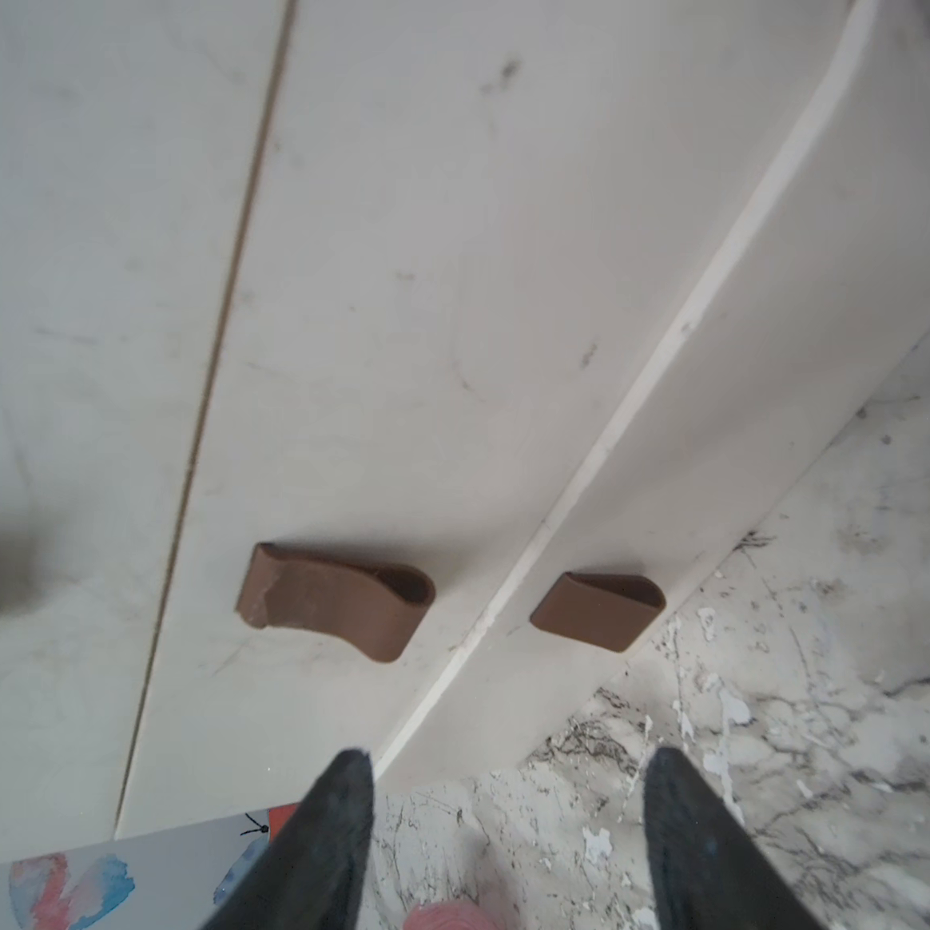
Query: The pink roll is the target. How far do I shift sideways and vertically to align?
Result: Needs 1.8 centimeters to the left and 18.4 centimeters down to point at the pink roll.
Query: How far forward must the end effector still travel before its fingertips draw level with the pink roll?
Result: I'd say 6.6 centimeters.
